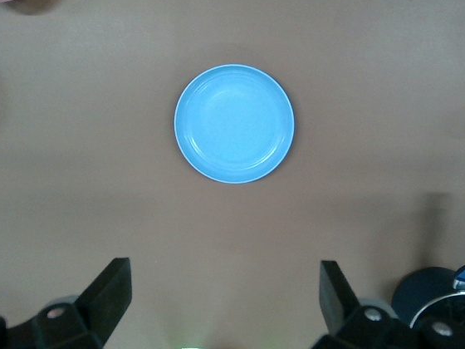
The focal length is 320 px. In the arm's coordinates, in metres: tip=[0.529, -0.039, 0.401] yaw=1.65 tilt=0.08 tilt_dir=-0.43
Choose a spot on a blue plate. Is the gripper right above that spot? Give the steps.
Blue plate: pixel (235, 124)
Where the gripper would land: (250, 142)
Error right in the image ≈ -0.025 m
Error up in the image ≈ 0.032 m
Image right, in the arm's axes = (cos(yaw), sin(yaw)) = (cos(1.65), sin(1.65)) = (-0.079, 0.997)
Image up, in the arm's axes = (-sin(yaw), cos(yaw)) = (-0.997, -0.079)
Move = error right × image right + error up × image up = -0.025 × (-0.079, 0.997) + 0.032 × (-0.997, -0.079) = (-0.030, -0.027) m
Target = tip + move = (0.529, -0.039) + (-0.030, -0.027) = (0.499, -0.066) m
Length of the move = √((-0.030)² + (-0.027)²) = 0.040 m
Lined up (within 0.02 m)? 0.040 ≥ 0.02, so no
